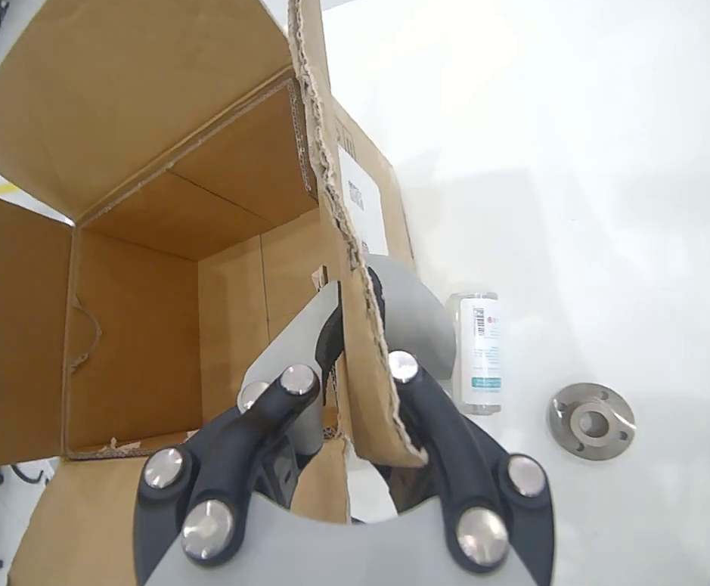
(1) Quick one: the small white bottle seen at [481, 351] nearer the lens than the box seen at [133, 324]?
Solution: yes
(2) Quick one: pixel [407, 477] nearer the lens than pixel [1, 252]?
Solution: yes
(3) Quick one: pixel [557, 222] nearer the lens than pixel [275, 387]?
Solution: no
